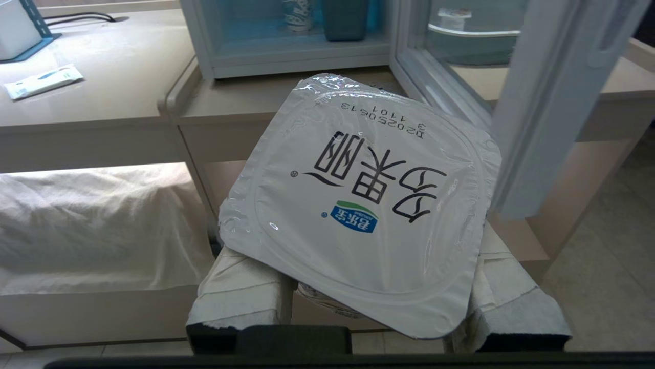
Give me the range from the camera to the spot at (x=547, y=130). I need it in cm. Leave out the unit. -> 25.8
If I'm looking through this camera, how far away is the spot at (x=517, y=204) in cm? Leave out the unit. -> 31.4
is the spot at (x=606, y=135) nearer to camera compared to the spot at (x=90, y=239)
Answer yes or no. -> yes
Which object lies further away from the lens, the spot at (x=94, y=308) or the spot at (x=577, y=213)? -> spot at (x=94, y=308)
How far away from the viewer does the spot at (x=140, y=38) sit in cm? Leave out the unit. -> 85.5
